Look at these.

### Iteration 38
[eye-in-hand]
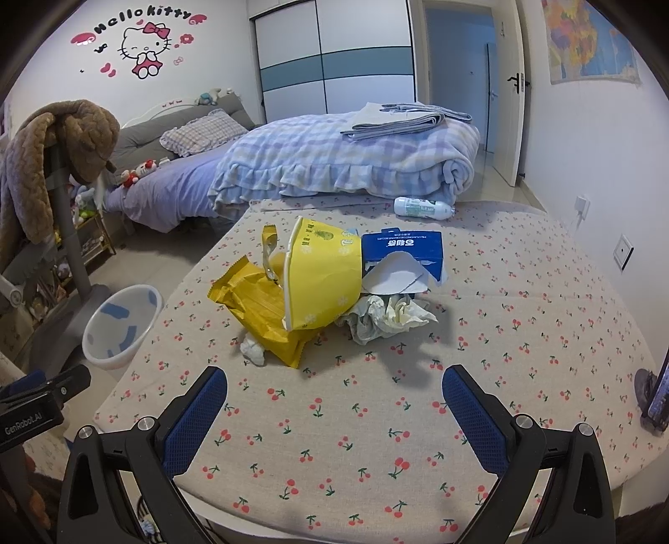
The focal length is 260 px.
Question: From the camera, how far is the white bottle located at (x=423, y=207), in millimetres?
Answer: 441 millimetres

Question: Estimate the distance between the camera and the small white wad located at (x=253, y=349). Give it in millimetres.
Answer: 247 millimetres

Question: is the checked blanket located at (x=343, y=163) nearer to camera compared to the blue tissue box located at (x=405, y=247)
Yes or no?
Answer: no


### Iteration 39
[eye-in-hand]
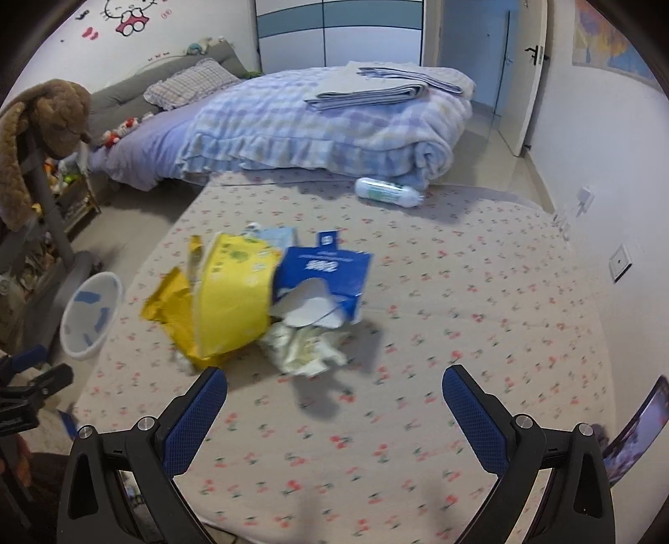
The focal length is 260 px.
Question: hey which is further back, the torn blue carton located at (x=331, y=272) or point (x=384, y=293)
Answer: point (x=384, y=293)


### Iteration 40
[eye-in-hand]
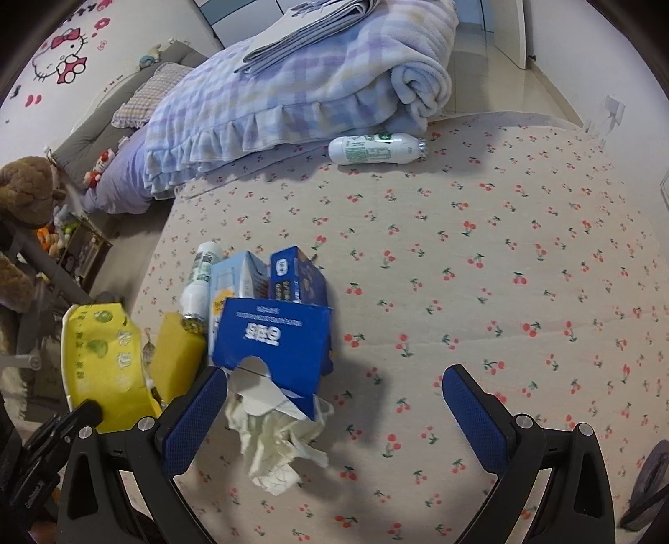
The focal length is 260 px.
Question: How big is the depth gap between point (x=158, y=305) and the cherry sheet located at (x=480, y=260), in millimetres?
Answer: 109 millimetres

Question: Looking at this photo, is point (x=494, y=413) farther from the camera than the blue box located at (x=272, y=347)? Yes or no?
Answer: no


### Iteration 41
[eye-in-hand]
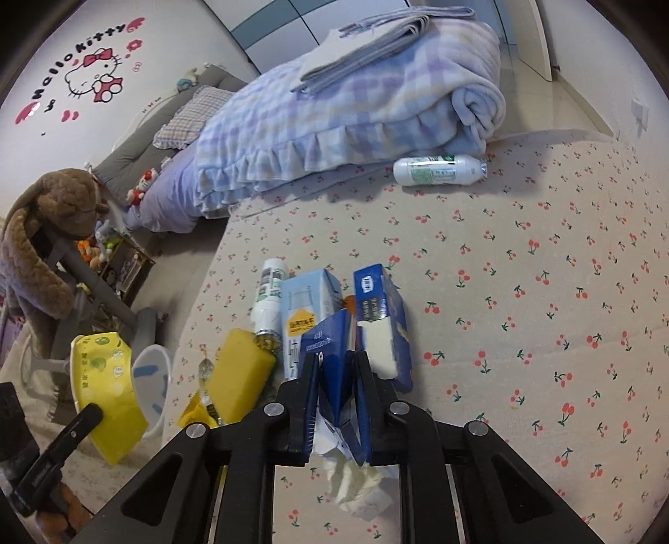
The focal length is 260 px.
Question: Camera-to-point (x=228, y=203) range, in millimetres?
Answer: 512 millimetres


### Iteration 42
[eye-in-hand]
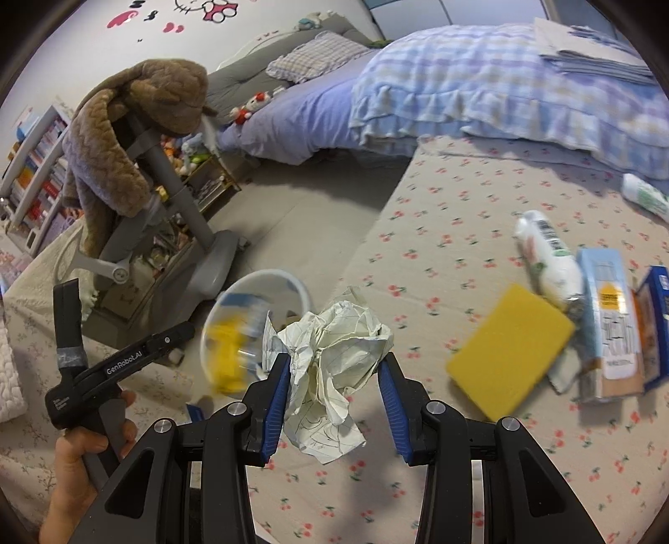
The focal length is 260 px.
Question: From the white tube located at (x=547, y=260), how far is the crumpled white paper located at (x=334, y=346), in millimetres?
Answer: 174 millimetres

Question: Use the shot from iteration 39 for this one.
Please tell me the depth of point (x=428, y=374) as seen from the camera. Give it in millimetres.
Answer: 250 millimetres

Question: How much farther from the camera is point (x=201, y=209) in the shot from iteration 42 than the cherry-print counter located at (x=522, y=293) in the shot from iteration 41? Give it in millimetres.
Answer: 1258 millimetres

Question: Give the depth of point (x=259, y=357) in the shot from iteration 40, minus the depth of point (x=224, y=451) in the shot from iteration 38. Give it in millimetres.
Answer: -34 millimetres

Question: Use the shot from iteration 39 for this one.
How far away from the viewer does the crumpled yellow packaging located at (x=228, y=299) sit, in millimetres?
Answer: 214 millimetres

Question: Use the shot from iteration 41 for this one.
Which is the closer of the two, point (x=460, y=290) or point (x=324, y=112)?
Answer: point (x=460, y=290)

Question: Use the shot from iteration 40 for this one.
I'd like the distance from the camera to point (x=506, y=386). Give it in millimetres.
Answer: 157 millimetres

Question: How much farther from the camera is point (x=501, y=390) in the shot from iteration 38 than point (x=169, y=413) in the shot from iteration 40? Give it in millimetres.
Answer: 132 millimetres

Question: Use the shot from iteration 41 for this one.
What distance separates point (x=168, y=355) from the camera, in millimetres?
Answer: 388 millimetres

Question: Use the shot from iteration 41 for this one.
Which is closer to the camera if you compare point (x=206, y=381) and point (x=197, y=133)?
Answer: point (x=206, y=381)

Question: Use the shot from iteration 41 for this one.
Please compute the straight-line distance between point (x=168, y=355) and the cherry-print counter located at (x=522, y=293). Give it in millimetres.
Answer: 524 millimetres

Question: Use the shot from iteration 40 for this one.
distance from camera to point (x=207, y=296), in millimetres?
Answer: 223 millimetres

